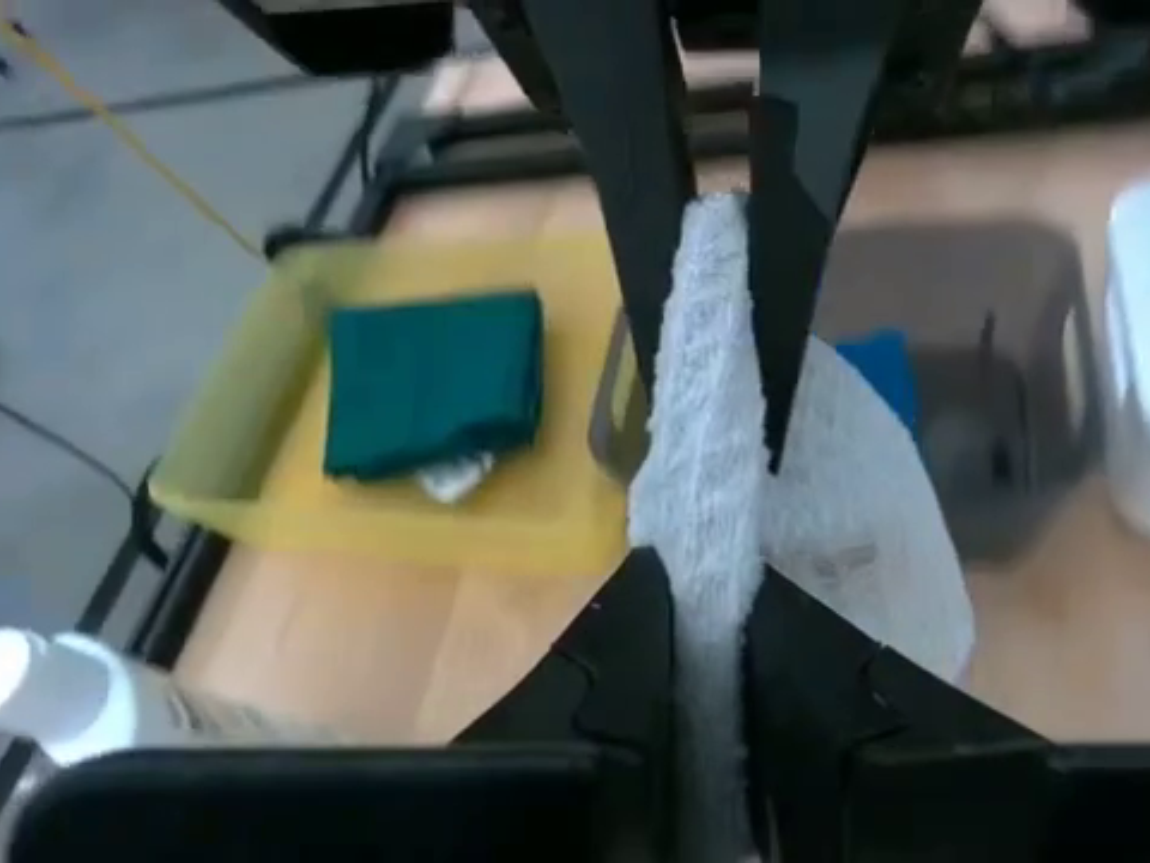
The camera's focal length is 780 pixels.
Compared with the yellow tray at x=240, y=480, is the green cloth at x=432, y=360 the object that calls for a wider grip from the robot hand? no
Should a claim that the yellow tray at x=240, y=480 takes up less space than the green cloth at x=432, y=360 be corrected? yes
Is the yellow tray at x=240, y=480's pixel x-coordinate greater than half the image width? no
